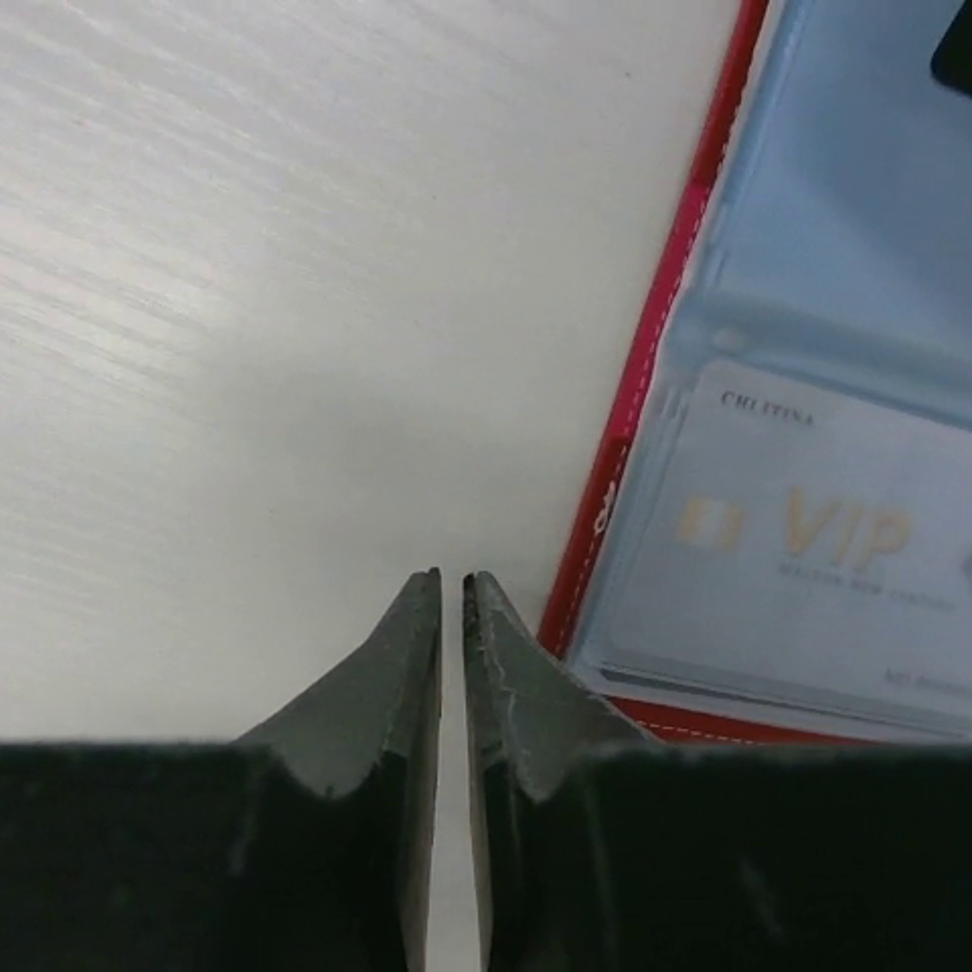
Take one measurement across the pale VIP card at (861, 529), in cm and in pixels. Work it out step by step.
Actual size: about 5.8 cm
Edges: (811, 708), (895, 412)
Size in the image = sqrt((895 - 811)^2 + (708 - 412)^2) = 308 px
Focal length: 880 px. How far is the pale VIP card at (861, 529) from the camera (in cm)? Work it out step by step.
Distance = focal length * actual size / size in the image = 880 * 5.8 / 308 = 16.6 cm
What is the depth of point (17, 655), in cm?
15.2
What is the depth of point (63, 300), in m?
0.136
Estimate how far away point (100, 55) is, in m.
0.127
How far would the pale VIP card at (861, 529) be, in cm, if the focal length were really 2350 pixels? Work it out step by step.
Distance = focal length * actual size / size in the image = 2350 * 5.8 / 308 = 44.3 cm
